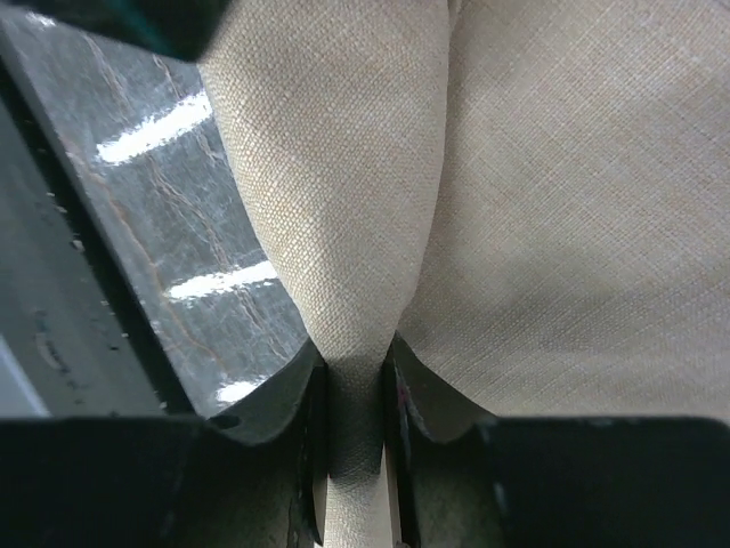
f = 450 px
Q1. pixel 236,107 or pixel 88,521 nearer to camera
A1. pixel 88,521

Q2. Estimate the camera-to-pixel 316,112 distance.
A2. 92 mm

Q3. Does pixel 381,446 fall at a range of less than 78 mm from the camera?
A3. no

